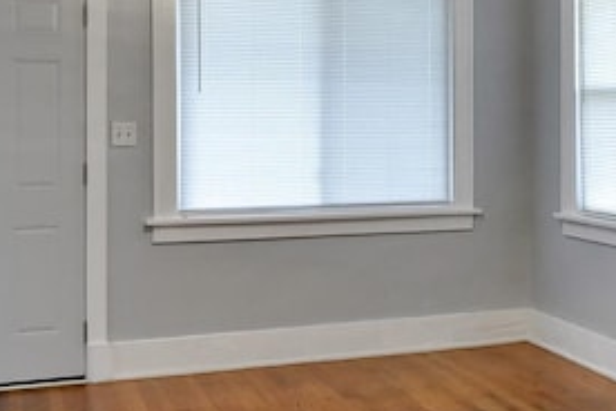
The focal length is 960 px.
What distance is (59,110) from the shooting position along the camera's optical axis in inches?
191

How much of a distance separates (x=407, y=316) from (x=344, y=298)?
378 millimetres

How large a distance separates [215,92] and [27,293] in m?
1.32

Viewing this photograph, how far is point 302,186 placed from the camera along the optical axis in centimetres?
522

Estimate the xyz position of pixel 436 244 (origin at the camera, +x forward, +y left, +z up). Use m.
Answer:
(5.41, -0.72, -0.22)

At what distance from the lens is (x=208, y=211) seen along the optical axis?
5.11 metres

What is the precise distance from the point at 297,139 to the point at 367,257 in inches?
29.5

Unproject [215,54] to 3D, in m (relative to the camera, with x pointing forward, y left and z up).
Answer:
(5.04, 0.47, 0.78)

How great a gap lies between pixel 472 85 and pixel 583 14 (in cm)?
79

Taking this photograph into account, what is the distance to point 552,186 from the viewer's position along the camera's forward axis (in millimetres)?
5274

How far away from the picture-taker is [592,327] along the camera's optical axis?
489cm

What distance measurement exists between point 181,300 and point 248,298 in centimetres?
34

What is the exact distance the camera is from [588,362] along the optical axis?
16.1 ft

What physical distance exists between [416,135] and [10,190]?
209 centimetres

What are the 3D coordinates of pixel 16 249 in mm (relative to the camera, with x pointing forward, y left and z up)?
(4865, 1360, -199)

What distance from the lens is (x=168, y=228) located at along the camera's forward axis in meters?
5.01

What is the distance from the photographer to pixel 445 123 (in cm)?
541

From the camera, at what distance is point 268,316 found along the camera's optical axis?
17.1 feet
